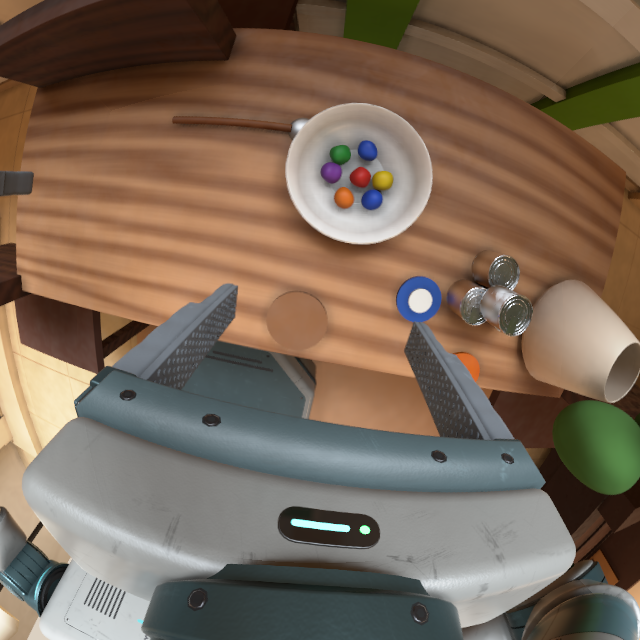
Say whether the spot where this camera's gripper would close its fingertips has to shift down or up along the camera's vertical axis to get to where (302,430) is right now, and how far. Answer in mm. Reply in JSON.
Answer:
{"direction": "down", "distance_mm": 28}

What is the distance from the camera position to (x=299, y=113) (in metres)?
0.36

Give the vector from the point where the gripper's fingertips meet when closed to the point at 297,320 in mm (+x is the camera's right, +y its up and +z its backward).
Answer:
(-35, -1, -242)

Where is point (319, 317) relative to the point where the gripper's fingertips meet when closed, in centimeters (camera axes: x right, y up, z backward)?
(-0.3, 0.3, -24.0)

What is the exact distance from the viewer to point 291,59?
1.084 ft

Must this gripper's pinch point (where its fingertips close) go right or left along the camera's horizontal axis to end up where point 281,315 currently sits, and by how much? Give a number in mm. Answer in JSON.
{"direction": "left", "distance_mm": 59}

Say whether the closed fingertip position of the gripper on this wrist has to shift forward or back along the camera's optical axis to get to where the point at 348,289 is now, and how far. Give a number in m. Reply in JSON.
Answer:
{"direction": "forward", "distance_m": 0.234}

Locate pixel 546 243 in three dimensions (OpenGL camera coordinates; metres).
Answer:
(0.377, 0.127, -0.408)

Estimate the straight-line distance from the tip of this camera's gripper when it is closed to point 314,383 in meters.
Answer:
0.92

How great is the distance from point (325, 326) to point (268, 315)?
85 millimetres

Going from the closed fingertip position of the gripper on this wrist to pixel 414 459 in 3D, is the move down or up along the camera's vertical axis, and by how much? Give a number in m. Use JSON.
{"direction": "down", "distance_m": 0.035}

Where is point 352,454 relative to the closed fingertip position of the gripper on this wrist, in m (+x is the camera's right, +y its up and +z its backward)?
(0.005, -0.032, 0.140)

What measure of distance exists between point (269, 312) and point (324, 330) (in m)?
0.09

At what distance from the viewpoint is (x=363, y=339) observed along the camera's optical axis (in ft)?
1.53

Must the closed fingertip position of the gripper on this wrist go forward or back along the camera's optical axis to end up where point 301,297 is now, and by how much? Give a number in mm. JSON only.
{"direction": "forward", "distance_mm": 231}

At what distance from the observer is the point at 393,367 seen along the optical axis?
482 mm

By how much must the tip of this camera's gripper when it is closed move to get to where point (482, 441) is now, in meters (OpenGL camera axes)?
(0.046, -0.037, 0.129)

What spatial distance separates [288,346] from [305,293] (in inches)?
3.40

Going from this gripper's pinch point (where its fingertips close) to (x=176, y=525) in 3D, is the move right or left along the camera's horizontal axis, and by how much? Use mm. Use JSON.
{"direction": "left", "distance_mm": 27}

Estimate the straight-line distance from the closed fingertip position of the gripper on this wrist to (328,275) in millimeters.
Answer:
236
